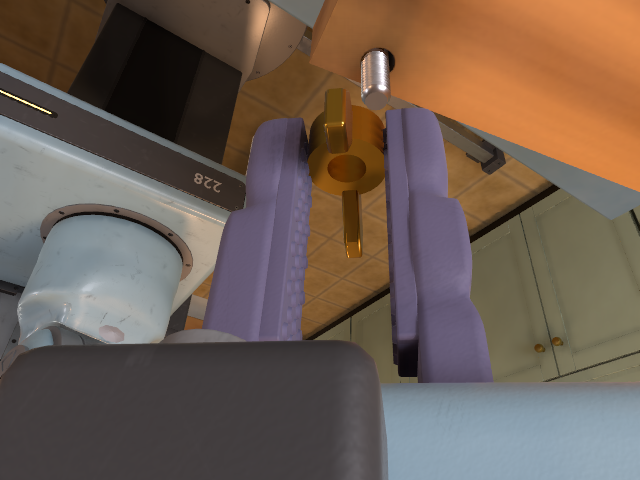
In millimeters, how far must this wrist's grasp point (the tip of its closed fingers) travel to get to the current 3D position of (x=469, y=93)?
61

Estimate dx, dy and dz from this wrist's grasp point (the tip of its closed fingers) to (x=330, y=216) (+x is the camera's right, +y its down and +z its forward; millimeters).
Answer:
(44, -70, 1848)

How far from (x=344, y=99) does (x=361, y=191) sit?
0.03 meters

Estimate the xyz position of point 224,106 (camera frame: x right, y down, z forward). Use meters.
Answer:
(-0.202, -0.282, 1.045)

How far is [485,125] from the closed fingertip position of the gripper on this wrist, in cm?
7.0

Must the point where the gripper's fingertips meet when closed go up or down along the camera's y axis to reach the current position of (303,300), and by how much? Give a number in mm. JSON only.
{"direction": "down", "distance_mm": 35}

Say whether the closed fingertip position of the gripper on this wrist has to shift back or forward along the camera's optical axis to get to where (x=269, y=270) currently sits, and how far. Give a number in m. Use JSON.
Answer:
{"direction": "back", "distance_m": 0.031}

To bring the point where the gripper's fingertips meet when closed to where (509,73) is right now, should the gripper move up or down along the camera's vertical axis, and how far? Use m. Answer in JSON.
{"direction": "up", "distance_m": 0.025}

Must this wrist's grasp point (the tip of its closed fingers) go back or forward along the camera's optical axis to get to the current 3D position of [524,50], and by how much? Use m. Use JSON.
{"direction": "forward", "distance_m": 0.020}

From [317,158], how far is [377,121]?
1.6cm

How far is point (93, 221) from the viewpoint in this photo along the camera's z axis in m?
0.50

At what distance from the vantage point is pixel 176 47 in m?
1.05

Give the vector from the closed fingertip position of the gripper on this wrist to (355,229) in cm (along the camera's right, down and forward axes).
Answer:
(1.0, 2.0, -0.1)

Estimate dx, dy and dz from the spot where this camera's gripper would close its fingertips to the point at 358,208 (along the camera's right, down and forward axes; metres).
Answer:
(0.011, 0.015, 0.000)

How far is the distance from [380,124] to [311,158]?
0.02 meters

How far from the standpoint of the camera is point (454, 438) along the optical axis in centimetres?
5.2

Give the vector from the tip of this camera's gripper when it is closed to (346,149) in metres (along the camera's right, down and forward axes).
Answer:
(0.007, 0.006, -0.023)

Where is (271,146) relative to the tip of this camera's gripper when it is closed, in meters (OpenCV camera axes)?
(-0.008, 0.003, -0.012)

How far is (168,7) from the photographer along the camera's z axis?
1017 millimetres

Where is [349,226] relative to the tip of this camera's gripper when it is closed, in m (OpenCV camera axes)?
(0.009, 0.020, -0.001)
